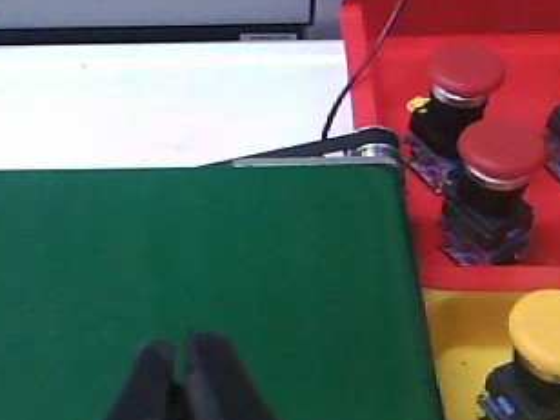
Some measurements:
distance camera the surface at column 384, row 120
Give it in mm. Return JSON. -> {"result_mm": 517}
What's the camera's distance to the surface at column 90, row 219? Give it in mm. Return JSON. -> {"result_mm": 393}
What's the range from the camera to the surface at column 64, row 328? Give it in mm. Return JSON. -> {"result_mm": 354}
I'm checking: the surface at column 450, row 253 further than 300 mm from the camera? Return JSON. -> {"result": true}
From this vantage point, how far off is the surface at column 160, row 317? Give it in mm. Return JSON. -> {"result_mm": 358}
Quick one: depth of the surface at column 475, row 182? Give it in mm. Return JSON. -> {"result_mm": 418}
